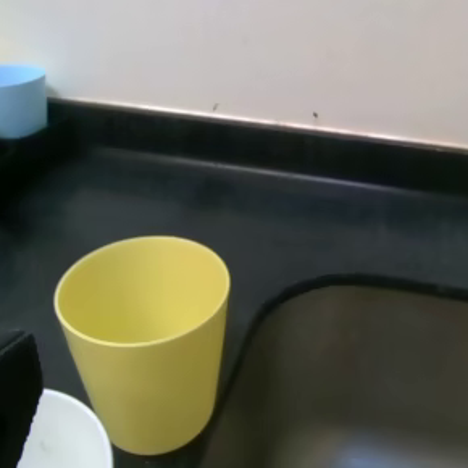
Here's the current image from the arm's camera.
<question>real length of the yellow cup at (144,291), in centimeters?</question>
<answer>My estimate is 9.9 cm.</answer>
